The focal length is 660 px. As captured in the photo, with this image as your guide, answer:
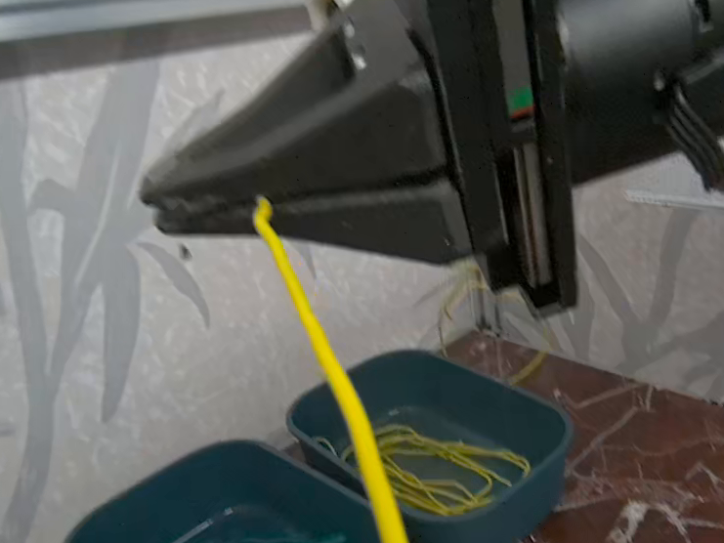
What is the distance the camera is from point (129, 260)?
0.60m

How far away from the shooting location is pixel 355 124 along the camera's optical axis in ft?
0.49

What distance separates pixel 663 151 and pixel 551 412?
0.39 metres

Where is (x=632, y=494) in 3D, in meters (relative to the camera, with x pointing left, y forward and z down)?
(-0.226, 0.503, 0.173)

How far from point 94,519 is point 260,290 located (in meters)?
0.25

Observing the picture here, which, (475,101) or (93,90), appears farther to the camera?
(93,90)

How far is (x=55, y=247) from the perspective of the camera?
0.57 meters

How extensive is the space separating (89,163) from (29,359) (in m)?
0.15

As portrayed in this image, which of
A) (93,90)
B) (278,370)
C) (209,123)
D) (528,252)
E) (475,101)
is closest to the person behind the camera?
(475,101)

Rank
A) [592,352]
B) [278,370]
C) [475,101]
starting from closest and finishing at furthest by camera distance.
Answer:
[475,101] < [278,370] < [592,352]

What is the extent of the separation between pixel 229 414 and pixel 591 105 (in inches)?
22.86

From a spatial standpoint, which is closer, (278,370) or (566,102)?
(566,102)

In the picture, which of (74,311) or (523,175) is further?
(74,311)

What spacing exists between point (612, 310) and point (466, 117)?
66.8cm

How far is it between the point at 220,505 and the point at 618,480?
0.34 meters

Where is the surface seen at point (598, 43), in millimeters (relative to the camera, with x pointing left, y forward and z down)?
(-54, 150, -48)

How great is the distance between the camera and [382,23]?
0.559 ft

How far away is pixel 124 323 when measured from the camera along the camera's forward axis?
60.6 cm

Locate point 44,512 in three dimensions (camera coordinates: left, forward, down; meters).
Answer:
(0.258, 0.578, 0.191)

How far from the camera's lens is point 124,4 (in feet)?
1.78

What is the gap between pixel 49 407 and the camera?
1.885ft

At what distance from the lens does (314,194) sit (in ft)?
0.54

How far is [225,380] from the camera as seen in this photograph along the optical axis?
2.204 feet
